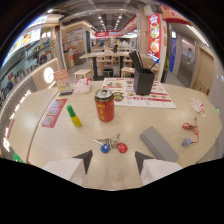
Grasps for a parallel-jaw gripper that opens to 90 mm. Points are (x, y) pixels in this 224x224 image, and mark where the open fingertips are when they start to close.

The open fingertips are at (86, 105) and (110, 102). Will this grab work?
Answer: No

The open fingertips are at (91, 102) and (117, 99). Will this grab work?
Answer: Yes

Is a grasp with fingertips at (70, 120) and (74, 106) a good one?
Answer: Yes

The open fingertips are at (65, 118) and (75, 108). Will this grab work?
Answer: Yes

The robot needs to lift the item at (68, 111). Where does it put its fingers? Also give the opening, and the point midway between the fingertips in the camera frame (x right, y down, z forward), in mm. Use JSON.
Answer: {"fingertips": [[67, 117], [77, 111]], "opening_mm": 41, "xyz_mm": [-132, 6, 271]}

